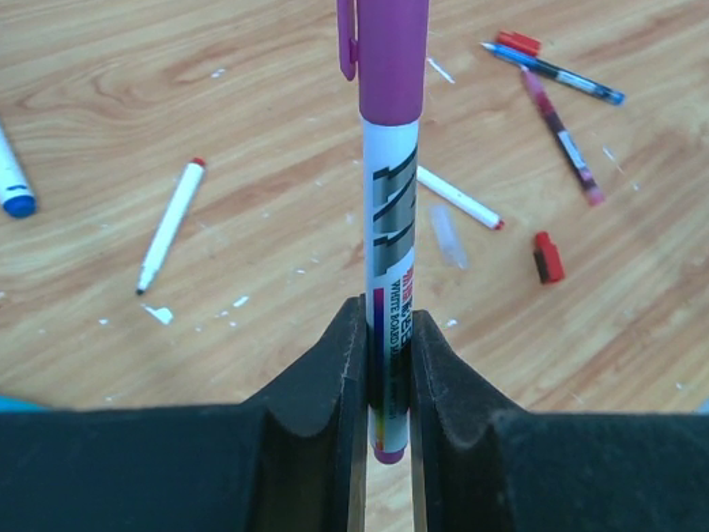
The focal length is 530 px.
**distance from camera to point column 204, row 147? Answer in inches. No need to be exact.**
13 in

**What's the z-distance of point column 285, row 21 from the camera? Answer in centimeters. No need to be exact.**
37 cm

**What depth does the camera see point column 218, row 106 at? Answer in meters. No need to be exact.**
0.34 m

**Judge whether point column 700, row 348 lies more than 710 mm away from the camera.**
no

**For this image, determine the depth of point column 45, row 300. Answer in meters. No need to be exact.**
0.29 m

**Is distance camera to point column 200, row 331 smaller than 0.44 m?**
yes

